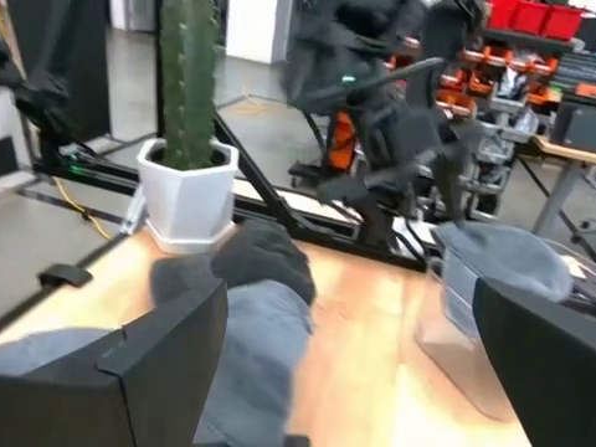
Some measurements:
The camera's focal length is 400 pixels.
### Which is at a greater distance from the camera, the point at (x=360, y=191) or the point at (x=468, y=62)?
The point at (x=468, y=62), by depth.

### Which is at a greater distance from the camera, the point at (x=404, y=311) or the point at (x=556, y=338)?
The point at (x=404, y=311), by depth.

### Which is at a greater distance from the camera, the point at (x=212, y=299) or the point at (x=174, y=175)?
The point at (x=174, y=175), by depth.

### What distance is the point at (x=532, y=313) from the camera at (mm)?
Maybe 79 millimeters.

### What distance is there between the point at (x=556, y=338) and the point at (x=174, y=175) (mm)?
About 522 millimeters apart.

